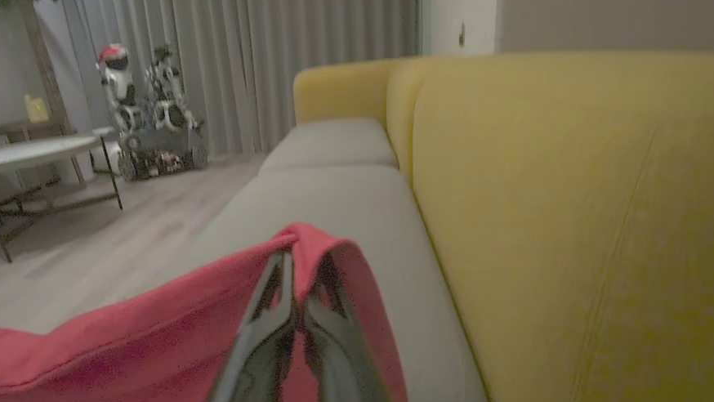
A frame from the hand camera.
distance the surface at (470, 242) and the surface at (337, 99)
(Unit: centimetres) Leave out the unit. 217.6
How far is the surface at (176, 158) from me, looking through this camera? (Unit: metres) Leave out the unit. 3.049
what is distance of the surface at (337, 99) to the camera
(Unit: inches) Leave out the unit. 105.2
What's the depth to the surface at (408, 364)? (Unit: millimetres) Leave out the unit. 500
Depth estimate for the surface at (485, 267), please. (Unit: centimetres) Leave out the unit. 56.3
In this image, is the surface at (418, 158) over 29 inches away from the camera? yes
